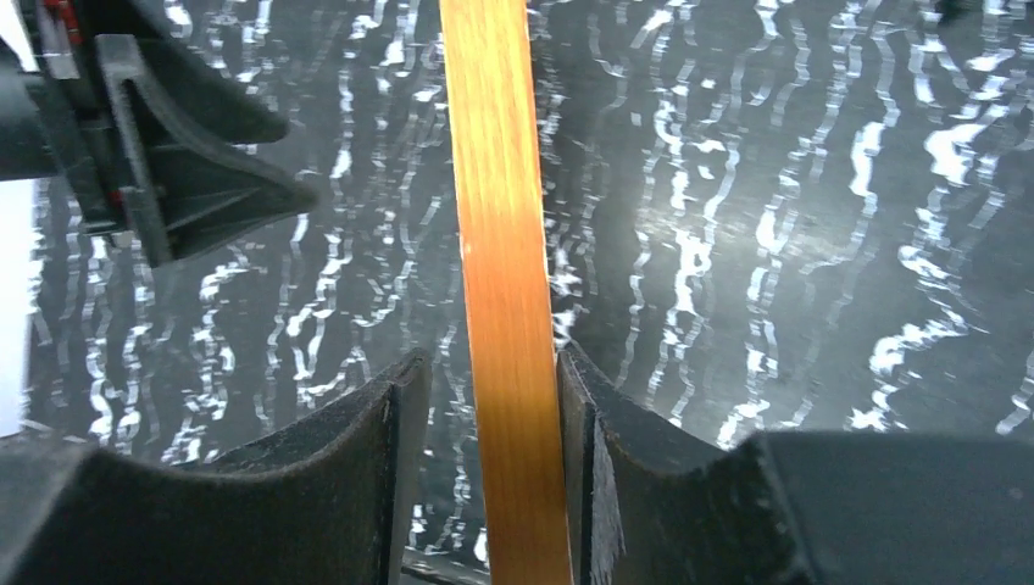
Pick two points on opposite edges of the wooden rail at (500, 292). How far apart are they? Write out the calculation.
True size ≈ 2.2 cm
Edges: (465, 295), (548, 289)
Apparent size = √((548 − 465)² + (295 − 289)²) = 83 px
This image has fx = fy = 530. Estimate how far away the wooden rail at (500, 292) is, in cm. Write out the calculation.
Depth = focal length × true size / apparent size = 530 × 2.2 / 83 = 14.0 cm
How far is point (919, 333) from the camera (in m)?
0.38
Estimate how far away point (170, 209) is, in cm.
23.0
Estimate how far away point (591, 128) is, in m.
0.43
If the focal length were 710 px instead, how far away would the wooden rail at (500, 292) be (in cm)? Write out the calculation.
Depth = focal length × true size / apparent size = 710 × 2.2 / 83 = 18.8 cm
